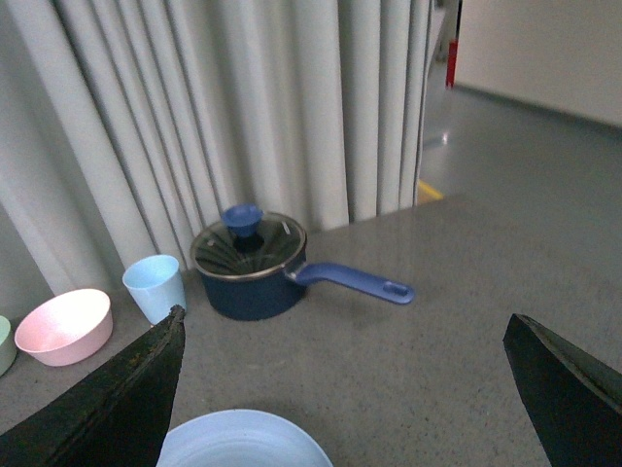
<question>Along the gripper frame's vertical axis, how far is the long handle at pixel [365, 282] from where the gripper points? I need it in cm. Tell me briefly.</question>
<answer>It's 20.4 centimetres down.</answer>
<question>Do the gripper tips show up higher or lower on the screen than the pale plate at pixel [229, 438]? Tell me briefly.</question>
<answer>The gripper tips are higher in the photo.</answer>
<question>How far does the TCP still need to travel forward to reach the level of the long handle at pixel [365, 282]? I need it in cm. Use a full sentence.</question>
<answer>Along the tool axis, the long handle at pixel [365, 282] sits beyond the tool tip by 29.3 centimetres.</answer>
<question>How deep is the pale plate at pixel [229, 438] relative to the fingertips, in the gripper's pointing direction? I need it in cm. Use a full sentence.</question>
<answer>The along-axis distance from the fingertips to the pale plate at pixel [229, 438] works out to 16.1 centimetres.</answer>
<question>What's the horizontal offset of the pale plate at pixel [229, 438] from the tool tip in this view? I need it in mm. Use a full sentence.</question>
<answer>The off-center distance of the pale plate at pixel [229, 438] from the gripper centerline is 92 millimetres left.</answer>
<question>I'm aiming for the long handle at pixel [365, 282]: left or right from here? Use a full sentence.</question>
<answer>The long handle at pixel [365, 282] lies to the gripper's right.</answer>
